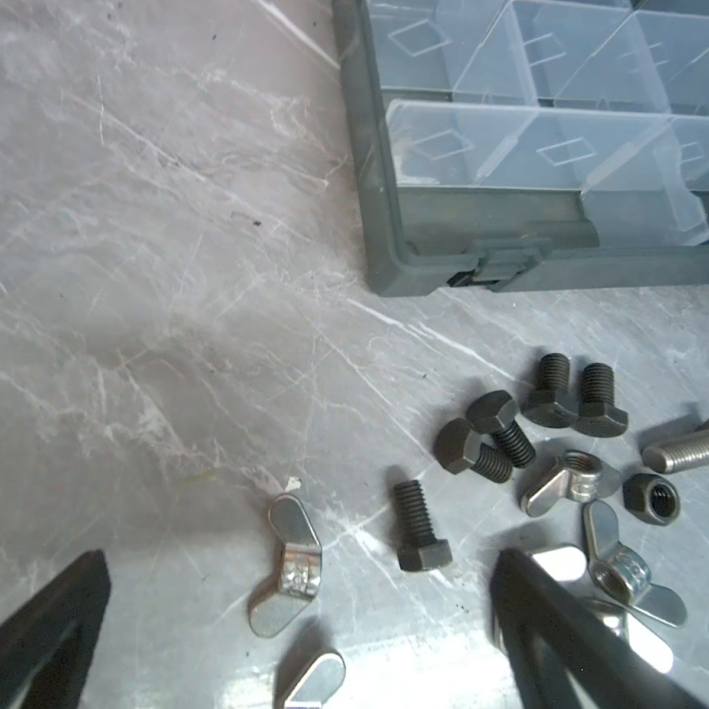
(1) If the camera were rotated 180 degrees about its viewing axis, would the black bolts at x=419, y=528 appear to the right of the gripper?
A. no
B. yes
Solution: A
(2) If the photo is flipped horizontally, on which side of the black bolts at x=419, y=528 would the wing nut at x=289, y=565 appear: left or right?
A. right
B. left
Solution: A
